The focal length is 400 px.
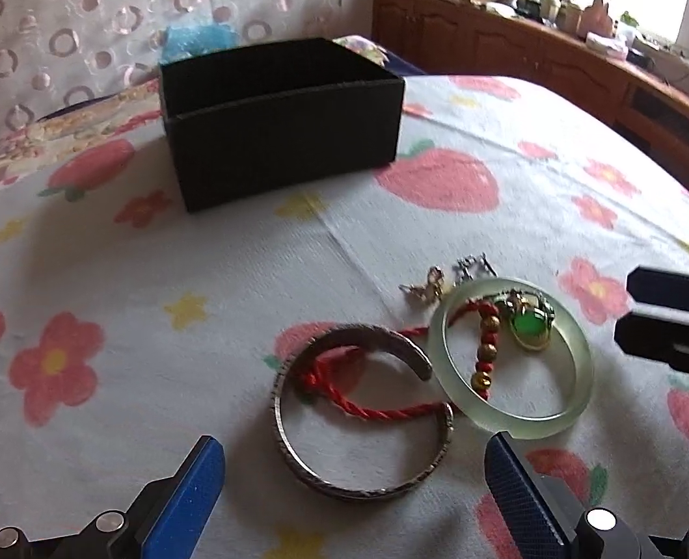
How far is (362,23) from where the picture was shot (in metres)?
1.957

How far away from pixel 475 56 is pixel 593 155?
4.940 feet

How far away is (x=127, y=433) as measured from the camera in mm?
121

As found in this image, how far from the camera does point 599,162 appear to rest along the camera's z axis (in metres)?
0.280

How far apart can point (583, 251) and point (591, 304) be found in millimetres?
41

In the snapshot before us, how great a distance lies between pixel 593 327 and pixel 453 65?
1.811 m

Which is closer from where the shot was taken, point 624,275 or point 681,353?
point 681,353

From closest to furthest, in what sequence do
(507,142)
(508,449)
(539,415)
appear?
(508,449), (539,415), (507,142)

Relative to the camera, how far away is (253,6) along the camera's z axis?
165.2 centimetres

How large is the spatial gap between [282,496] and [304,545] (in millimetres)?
17

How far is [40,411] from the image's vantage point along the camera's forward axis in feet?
0.401

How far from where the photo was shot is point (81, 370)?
13.7 centimetres

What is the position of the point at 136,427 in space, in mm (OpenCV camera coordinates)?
(-75, 51, 122)

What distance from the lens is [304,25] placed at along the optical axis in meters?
1.814

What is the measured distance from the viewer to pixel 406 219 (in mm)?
203

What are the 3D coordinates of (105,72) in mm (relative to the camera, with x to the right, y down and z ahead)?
(-1152, -1052, 1505)

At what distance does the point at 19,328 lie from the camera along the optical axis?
150mm

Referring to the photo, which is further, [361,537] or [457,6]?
[457,6]

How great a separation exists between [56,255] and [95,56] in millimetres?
1936

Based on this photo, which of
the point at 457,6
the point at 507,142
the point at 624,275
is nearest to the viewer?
the point at 624,275

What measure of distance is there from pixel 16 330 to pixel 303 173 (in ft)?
0.575

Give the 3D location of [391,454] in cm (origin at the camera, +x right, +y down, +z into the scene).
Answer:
(1.5, 5.6, 12.0)

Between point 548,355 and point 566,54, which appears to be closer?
point 548,355
